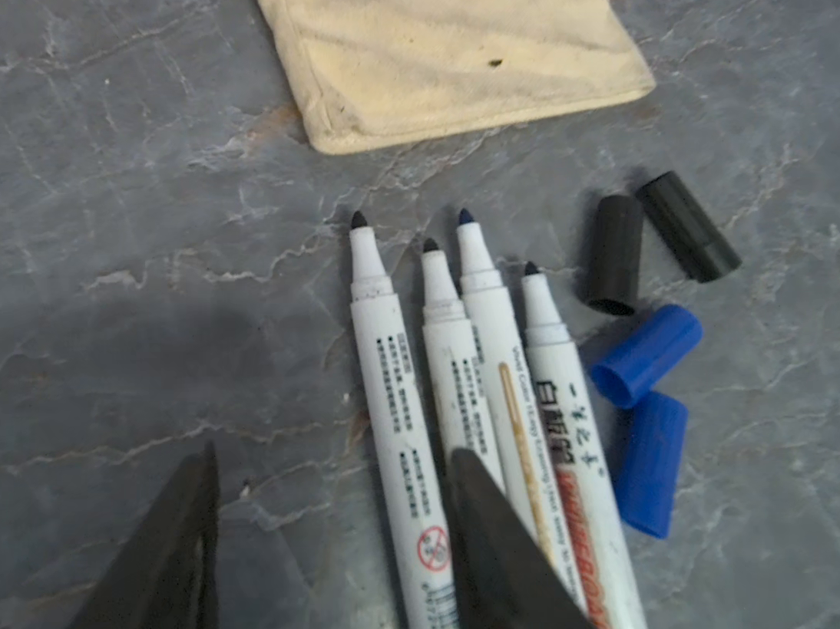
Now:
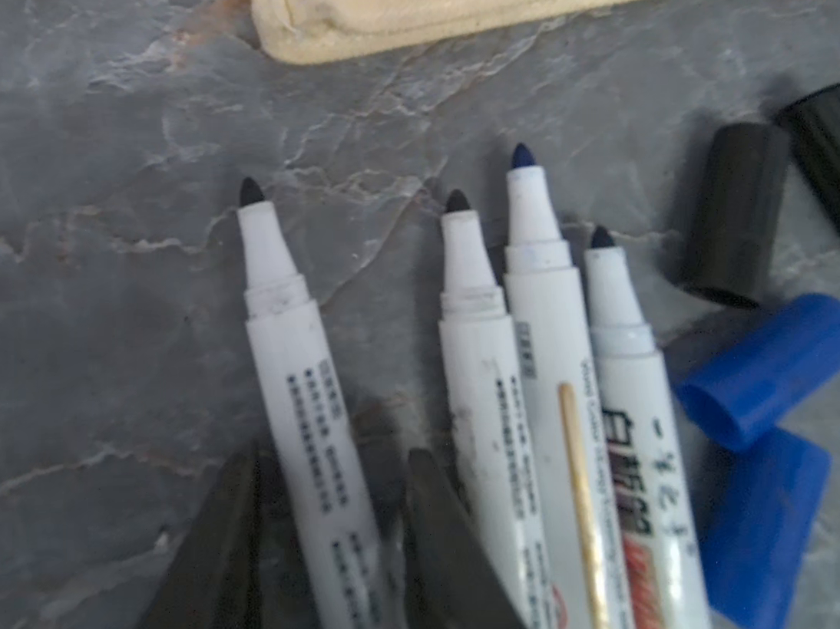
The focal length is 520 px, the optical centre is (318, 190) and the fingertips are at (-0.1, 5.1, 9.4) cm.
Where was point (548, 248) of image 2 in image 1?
[485, 275]
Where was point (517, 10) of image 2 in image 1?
[470, 122]
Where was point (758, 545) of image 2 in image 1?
[647, 468]
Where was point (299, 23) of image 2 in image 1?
[336, 128]
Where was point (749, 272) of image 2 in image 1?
[627, 288]
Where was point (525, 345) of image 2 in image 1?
[477, 340]
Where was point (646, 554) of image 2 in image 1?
[572, 477]
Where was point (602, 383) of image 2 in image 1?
[532, 363]
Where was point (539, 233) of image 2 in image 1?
[479, 265]
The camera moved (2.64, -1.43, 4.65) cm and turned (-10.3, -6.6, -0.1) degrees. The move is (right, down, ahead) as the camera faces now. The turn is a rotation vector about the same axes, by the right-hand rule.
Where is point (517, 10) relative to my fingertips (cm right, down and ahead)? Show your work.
Match in image 1: (470, 122)
Lens distortion: small
Corrected for the turn = (470, 122) rotated by (10.3, 6.6, 0.1) degrees = (546, 19)
Shift in x = 546 - 517 = 29 px
Pixels from centre = 546 - 318 = 228 px
Depth = (focal length * move right - pixels from centre * move ahead) / shift = (520 * 2.64 - 228 * 4.65) / 29 = (1372.8 - 1060.2) / 29 = 312.6 / 29 = 10.8 cm
Right of the camera: about 4.1 cm
Down from the camera: about -3.5 cm
From the fingertips = (right, down, depth) - fingertips = (4.1, -3.5, 10.8) - (-0.1, 5.1, 9.4) = (4.2, -8.6, 1.4) cm
Would the fingertips close on that exact spot? no
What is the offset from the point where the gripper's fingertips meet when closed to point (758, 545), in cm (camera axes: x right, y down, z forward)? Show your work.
Match in image 1: (647, 468)
Lens distortion: small
Corrected for the turn = (647, 468) rotated by (10.3, 6.6, 0.1) degrees = (707, 375)
Shift in y = 375 - 545 = -170 px
Pixels from centre = 375 - 190 = 185 px
Depth = (focal length * move down - pixels from centre * move ahead) / shift = (520 * (-1.43) - 185 * 4.65) / (-170) = (-743.6 - 860.25) / (-170) = -1603.85 / (-170) = 9.4 cm
Right of the camera: about 8.0 cm
Down from the camera: about 6.1 cm
From the fingertips = (right, down, depth) - fingertips = (8.0, 6.1, 9.4) - (-0.1, 5.1, 9.4) = (8.1, 1.0, 0.0) cm
Would the fingertips close on that exact spot? no
